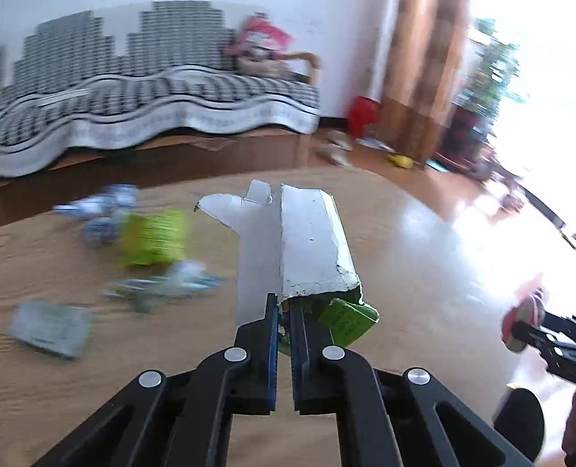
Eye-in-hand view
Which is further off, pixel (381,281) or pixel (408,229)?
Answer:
Pixel (408,229)
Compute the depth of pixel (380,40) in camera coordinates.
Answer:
Around 184.5 centimeters
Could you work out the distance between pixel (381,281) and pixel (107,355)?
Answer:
Around 32.7 centimeters
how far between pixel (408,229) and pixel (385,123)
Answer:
Around 193.4 centimeters
